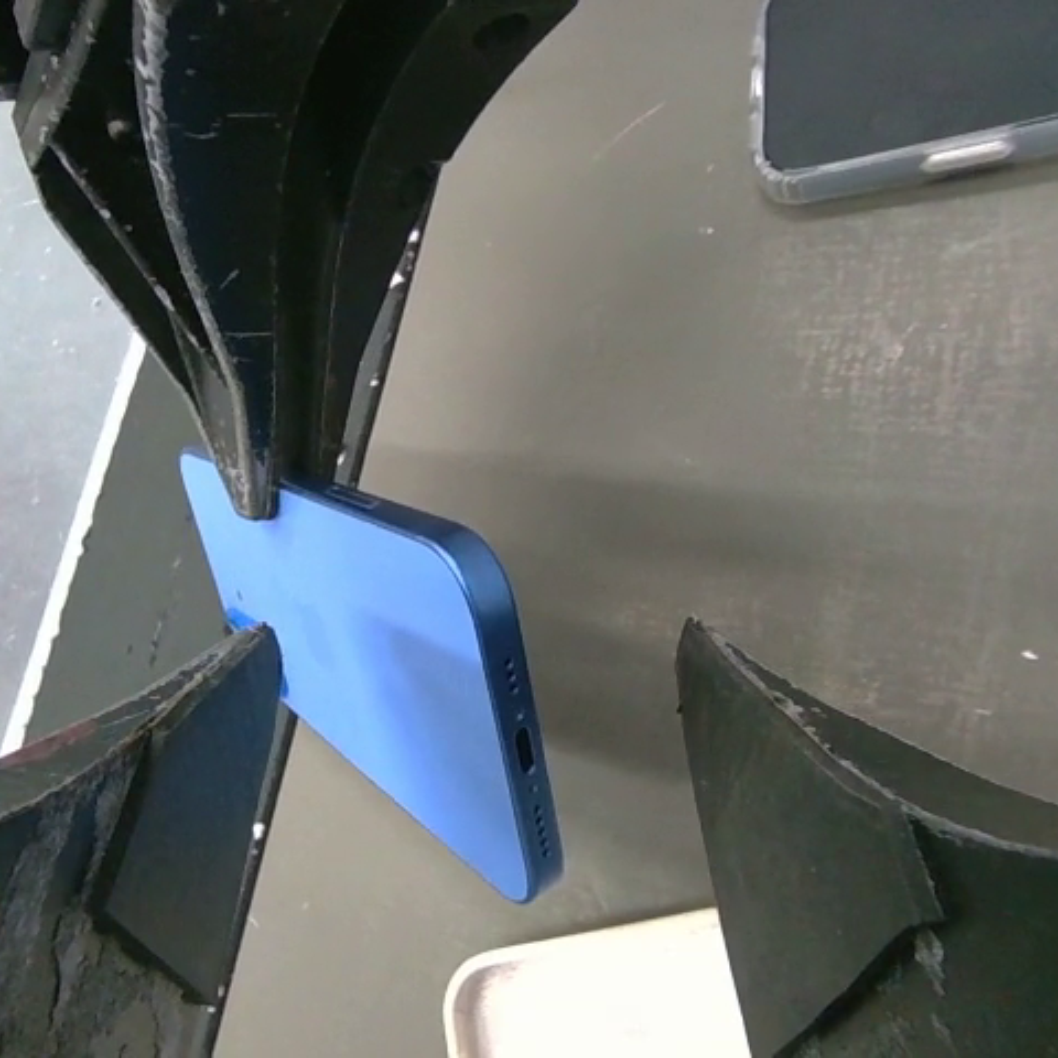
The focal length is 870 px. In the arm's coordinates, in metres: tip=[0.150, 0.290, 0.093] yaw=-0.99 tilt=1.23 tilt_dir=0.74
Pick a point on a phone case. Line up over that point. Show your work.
Phone case: at (1045, 137)
Going straight down, the gripper lands at: (478, 653)
Error right in the picture ≈ 0.116 m
Error up in the picture ≈ 0.128 m
Picture right, in the arm's axes = (cos(yaw), sin(yaw)) = (cos(-0.99), sin(-0.99)) = (0.549, -0.836)
Picture up, in the arm's axes = (-sin(yaw), cos(yaw)) = (0.836, 0.549)
Move = error right · picture right + error up · picture up = 0.116 · (0.549, -0.836) + 0.128 · (0.836, 0.549) = (0.171, -0.027) m
Goal = tip + move = (0.150, 0.290) + (0.171, -0.027) = (0.321, 0.263) m
Distance to move = √(0.171² + (-0.027)²) = 0.173 m
Lined up already (within 0.02 m)? 0.173 ≥ 0.02, so no
